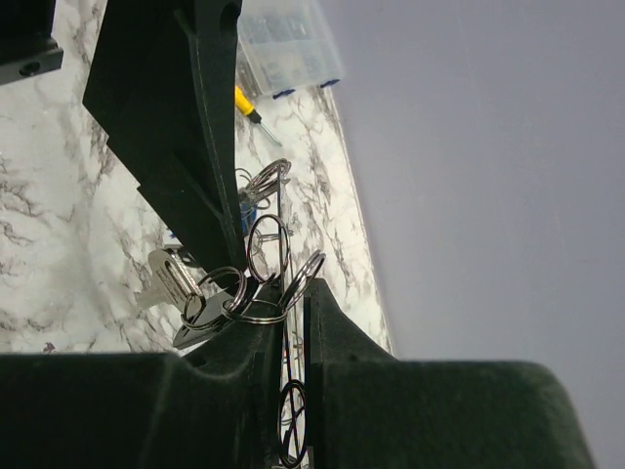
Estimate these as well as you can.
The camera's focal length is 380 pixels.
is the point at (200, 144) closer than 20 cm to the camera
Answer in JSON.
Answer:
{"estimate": true}
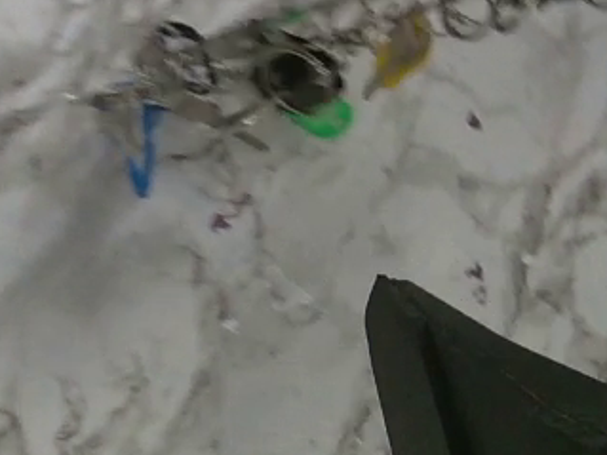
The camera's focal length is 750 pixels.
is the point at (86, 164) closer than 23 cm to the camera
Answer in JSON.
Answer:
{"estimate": false}
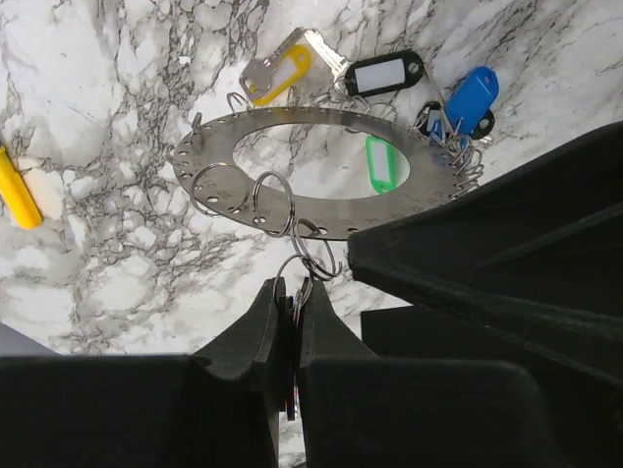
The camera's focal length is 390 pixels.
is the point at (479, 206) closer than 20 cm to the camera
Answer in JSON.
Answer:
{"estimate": true}
